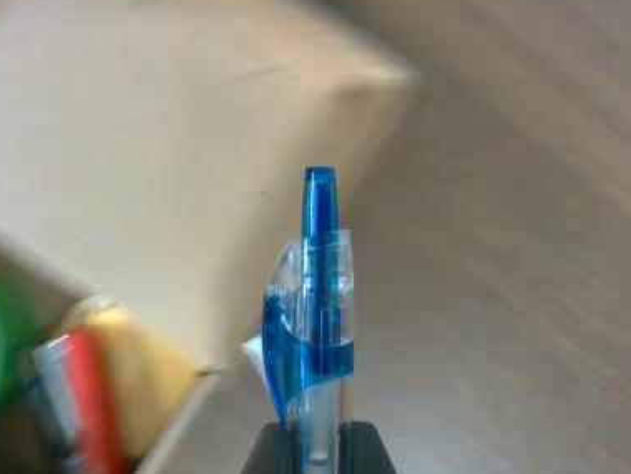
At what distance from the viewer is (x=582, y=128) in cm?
34.2

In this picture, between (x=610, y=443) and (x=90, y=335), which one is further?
(x=610, y=443)

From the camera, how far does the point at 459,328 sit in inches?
13.12

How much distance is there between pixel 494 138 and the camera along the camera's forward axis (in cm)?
33.9

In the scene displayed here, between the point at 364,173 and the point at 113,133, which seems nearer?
the point at 113,133

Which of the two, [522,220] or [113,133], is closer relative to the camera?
[113,133]

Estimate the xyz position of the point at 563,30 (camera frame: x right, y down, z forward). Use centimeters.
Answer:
(15.9, -13.2, 34.4)

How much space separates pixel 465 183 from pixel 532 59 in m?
0.091

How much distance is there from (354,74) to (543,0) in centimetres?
20.7

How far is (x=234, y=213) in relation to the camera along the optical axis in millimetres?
230

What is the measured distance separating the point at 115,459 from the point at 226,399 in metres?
0.069

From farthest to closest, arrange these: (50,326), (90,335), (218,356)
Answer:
(50,326) > (90,335) > (218,356)

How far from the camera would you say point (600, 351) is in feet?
1.104

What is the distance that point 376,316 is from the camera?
33.2 centimetres

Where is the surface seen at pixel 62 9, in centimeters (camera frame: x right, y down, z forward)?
(-10.8, -9.7, 23.1)

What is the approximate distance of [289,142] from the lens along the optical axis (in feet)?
0.762

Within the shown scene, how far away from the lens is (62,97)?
0.230 meters

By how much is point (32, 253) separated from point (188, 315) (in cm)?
7.0

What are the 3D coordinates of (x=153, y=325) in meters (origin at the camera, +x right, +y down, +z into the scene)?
(-0.068, 0.037, 0.227)

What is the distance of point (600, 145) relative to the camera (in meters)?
0.342

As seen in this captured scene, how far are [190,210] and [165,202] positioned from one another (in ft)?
0.036

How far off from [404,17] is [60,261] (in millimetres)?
247

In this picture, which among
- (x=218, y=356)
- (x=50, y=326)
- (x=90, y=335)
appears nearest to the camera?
(x=218, y=356)
